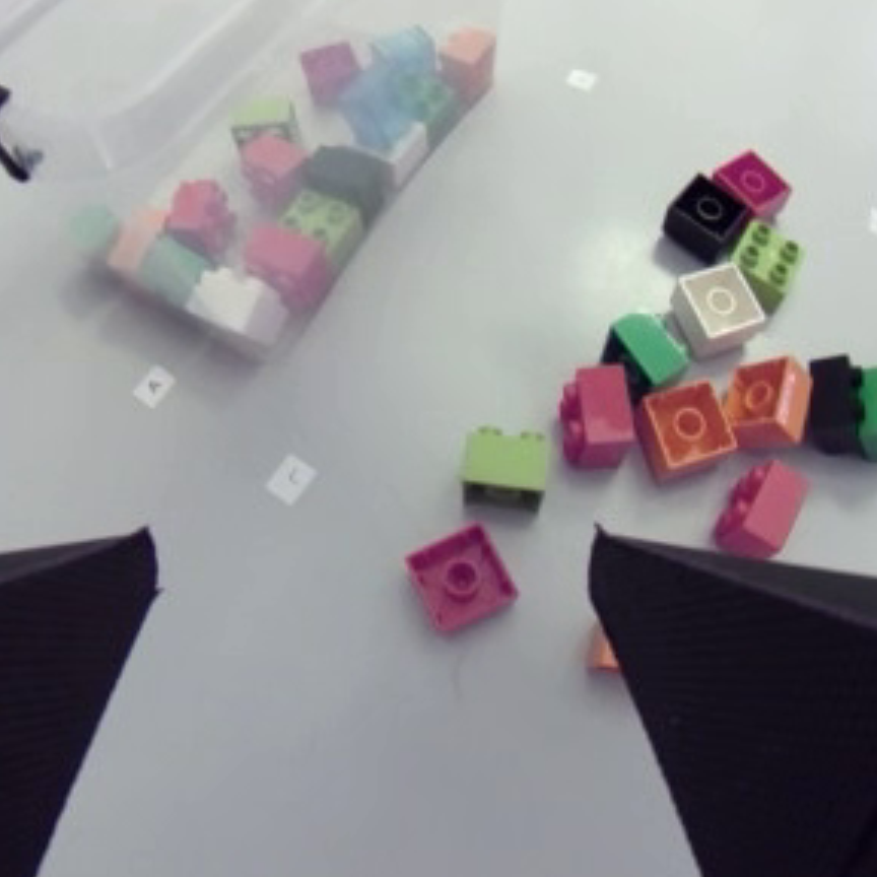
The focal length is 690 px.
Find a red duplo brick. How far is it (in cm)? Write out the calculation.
Position in the image: (461, 574)
Endpoints: (417, 601), (500, 562)
Span in the image = √((500 - 417)² + (601 - 562)²) = 92 px
Actual span ≈ 3.5 cm
Distance from the camera = focal length · actual span / span in the image = 690 · 3.5 / 92 = 26.2 cm
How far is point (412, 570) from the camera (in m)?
0.242
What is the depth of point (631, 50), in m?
0.379
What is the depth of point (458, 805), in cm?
22.1
